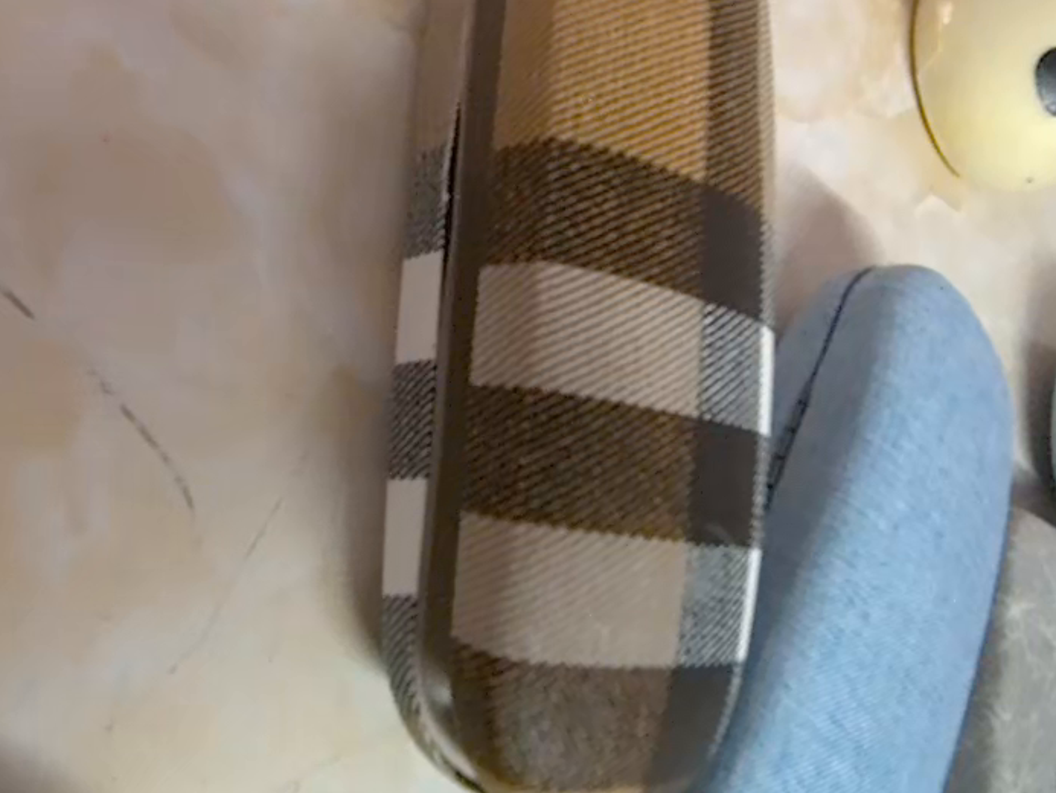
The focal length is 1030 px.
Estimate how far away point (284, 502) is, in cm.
15.4
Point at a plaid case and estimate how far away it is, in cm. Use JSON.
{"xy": [581, 343], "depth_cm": 14.0}
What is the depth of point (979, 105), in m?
0.273
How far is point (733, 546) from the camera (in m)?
0.155
